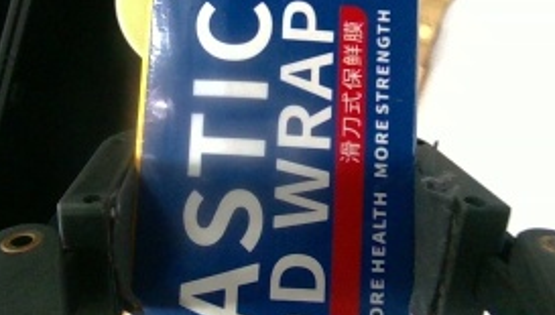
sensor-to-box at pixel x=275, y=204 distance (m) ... 0.083
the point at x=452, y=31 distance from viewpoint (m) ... 0.315
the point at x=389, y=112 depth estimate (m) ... 0.085
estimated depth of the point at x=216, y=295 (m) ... 0.081
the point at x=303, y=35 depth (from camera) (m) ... 0.083
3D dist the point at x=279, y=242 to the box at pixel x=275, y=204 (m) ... 0.007
